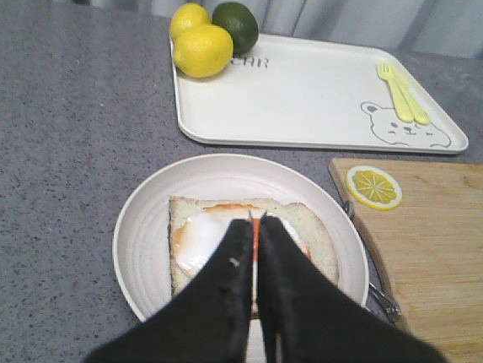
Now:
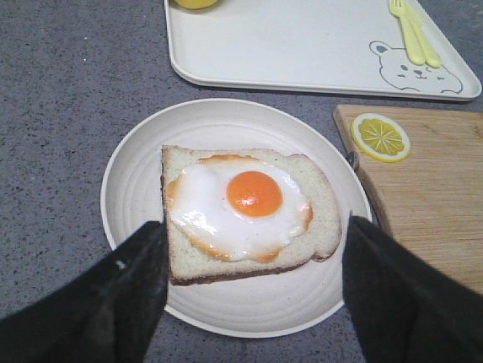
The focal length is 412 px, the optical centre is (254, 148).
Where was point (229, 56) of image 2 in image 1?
[231, 118]
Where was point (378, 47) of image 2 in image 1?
[368, 107]
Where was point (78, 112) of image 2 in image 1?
[93, 169]
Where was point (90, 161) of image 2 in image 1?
[103, 213]
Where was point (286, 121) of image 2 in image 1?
[283, 174]
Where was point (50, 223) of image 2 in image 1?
[65, 270]
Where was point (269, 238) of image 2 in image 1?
hidden
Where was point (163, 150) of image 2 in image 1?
[171, 201]
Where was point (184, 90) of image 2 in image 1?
[190, 148]
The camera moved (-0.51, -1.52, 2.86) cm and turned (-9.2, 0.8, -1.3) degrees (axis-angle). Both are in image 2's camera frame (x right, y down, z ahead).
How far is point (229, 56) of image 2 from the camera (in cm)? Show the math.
In image 1: (231, 118)
Lens distortion: small
With the camera's turn undone = (231, 118) rotated by (9.2, -0.8, 1.3) degrees = (226, 49)
Parallax in y = 49 - 56 = -7 px, too small to triangulate
Depth ≈ 44.4 cm
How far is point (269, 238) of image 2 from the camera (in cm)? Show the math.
In image 1: hidden, so can't triangulate
Depth ≈ 28.8 cm
